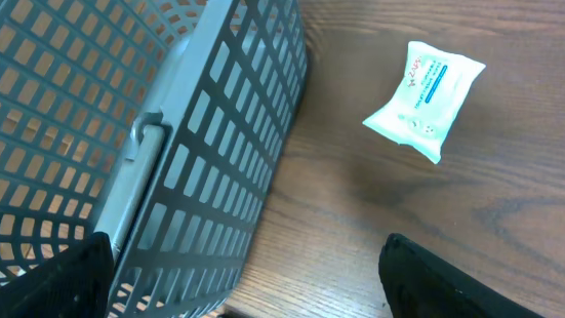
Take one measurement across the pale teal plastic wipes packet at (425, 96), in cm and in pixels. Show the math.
Physical size ~ 12.2 cm
Endpoints: (400, 144), (449, 53)
Size in pixels = sqrt((449 - 400)**2 + (144 - 53)**2) = 103 px
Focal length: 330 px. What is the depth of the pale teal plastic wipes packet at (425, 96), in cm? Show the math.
Distance from the camera = focal length * physical size / size in pixels = 330 * 12.2 / 103 = 39.1 cm
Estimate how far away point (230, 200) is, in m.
0.280
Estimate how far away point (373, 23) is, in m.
0.456
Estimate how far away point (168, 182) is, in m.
0.174
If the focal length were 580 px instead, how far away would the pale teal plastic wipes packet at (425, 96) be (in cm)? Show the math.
Distance from the camera = focal length * physical size / size in pixels = 580 * 12.2 / 103 = 68.7 cm
